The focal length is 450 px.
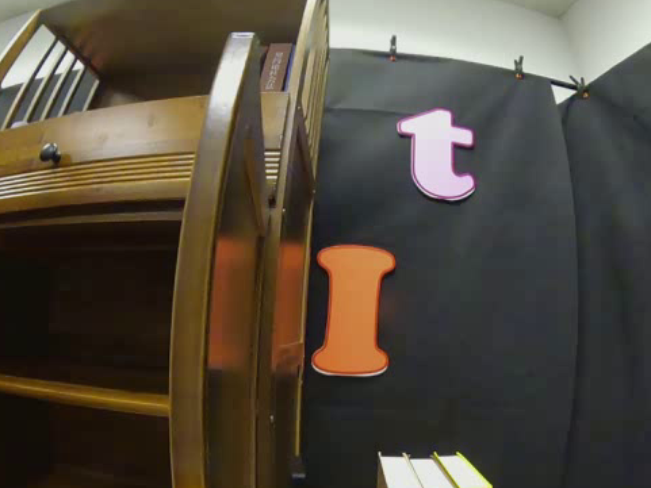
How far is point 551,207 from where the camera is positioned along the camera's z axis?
3.373ft

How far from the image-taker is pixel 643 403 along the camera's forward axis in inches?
26.53

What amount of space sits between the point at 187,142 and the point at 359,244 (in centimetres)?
60.2

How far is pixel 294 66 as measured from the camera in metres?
0.519

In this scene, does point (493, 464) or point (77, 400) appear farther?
point (493, 464)

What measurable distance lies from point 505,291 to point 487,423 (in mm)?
361

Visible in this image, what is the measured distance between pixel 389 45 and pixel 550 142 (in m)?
0.600

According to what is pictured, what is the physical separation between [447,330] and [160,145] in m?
0.753

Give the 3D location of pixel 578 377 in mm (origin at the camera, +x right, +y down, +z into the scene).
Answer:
(628, 348, 887)

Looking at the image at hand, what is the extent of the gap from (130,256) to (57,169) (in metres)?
0.386

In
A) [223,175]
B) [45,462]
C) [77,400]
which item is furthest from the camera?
[45,462]

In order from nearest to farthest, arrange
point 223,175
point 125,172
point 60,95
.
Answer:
point 223,175
point 125,172
point 60,95

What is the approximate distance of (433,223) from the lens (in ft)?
3.351

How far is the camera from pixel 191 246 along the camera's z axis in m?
0.135

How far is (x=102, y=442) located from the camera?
763mm

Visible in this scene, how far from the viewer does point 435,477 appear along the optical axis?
0.447 metres

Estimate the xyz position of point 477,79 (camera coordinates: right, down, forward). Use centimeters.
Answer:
(43.8, -59.4, 118.3)

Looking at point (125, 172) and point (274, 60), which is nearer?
point (125, 172)

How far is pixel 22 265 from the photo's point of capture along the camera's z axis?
2.493 ft

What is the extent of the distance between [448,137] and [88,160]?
89.5 cm

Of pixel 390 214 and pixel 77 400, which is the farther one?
pixel 390 214

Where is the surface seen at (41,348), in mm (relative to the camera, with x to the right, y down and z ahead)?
(-633, 219, 781)

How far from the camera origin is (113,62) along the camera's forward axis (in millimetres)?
944
